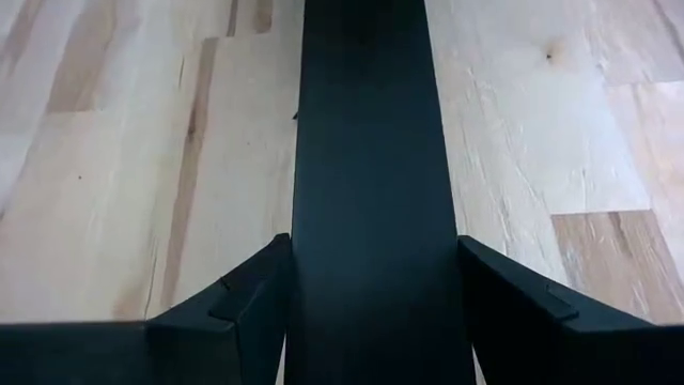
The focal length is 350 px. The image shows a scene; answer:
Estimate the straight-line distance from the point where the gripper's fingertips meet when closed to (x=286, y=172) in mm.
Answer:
75

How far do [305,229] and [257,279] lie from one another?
0.087 feet

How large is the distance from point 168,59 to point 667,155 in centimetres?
26.3

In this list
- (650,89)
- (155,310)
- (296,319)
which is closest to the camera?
(296,319)

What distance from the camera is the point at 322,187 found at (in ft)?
0.332

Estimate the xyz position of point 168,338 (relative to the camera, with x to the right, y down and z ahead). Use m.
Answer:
(-0.020, 0.016, 0.038)

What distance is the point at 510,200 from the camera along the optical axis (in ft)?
0.500

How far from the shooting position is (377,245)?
0.093 metres

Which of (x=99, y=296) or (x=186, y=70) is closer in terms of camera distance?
(x=99, y=296)

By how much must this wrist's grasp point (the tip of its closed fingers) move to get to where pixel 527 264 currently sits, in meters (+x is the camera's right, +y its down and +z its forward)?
(0.065, 0.011, 0.032)

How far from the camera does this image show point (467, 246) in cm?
9.4

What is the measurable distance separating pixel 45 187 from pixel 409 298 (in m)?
0.193

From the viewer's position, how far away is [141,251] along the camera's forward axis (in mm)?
158

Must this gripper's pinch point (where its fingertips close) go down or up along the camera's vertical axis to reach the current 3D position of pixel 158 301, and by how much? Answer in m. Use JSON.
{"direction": "down", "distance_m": 0.028}

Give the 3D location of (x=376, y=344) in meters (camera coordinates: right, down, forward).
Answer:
(0.008, 0.037, 0.083)

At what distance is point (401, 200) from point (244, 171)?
0.319 ft

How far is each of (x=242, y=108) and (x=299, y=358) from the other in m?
0.140

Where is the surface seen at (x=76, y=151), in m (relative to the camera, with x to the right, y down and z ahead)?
(-0.142, -0.022, 0.183)

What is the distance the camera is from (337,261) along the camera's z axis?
0.302 feet

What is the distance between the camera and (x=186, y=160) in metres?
0.175

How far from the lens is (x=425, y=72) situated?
0.382 ft

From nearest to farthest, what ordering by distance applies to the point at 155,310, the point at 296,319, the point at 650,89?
the point at 296,319 → the point at 155,310 → the point at 650,89

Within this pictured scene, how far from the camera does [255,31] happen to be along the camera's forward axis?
0.675ft

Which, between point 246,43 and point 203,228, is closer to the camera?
point 203,228

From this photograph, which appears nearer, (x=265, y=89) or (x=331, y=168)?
(x=331, y=168)

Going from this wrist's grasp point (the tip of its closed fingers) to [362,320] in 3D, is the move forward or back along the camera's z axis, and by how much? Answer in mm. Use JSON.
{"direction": "back", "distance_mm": 24}

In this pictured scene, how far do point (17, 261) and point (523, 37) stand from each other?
28.0 centimetres
